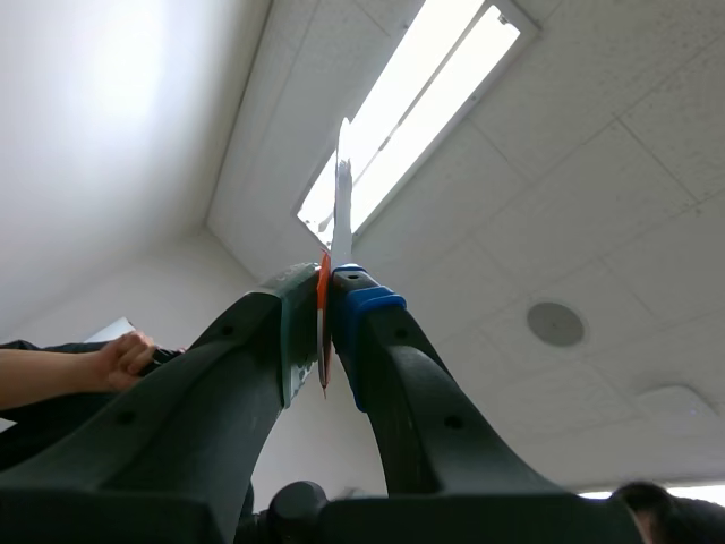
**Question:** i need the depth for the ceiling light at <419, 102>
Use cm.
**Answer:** Approximately 139.1 centimeters

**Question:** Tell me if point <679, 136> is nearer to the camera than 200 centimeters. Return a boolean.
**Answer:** True

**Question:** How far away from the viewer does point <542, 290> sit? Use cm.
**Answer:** Approximately 152.7 centimeters

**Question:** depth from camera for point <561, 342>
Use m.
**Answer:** Approximately 1.609 meters

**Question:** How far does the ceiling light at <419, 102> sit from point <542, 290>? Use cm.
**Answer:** Approximately 75.3 centimeters

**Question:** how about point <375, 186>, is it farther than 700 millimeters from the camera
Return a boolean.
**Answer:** True

